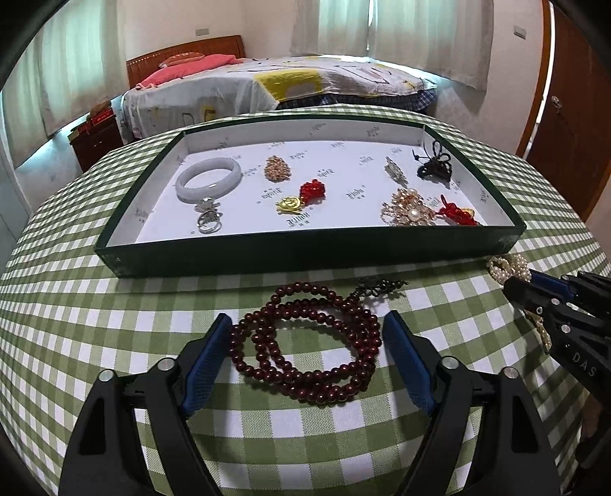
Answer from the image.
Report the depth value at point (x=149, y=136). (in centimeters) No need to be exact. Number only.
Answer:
107
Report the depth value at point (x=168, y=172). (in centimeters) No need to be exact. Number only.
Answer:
21
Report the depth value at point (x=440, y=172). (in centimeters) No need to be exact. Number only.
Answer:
21
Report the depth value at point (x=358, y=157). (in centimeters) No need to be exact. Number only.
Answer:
24
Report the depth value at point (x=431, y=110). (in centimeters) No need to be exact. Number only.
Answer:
127
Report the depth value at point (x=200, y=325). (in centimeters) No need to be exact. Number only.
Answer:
12
